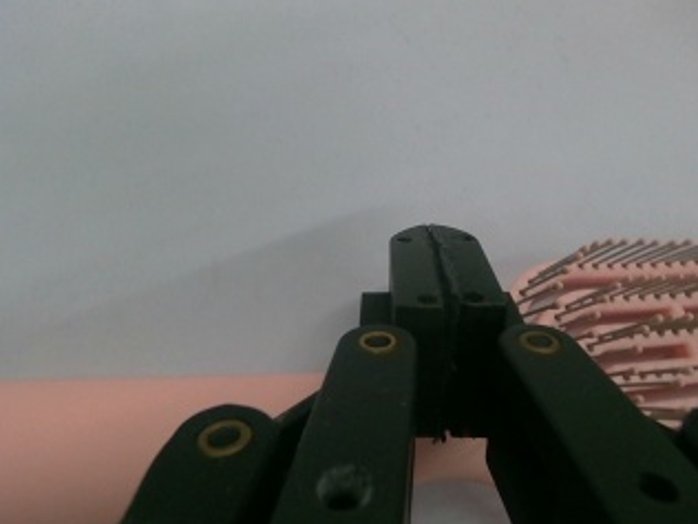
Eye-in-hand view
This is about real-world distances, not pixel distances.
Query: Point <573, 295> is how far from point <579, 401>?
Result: 53 mm
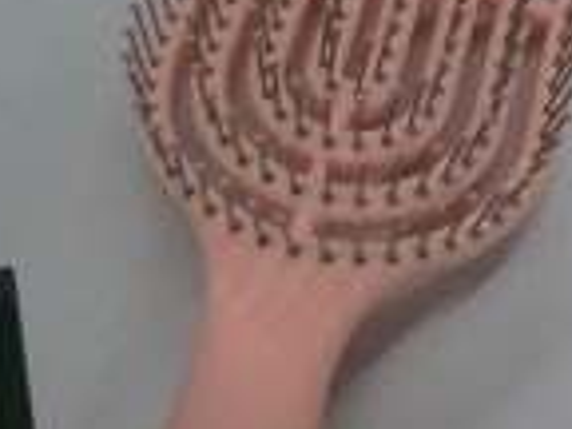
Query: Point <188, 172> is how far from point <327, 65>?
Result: 29 mm
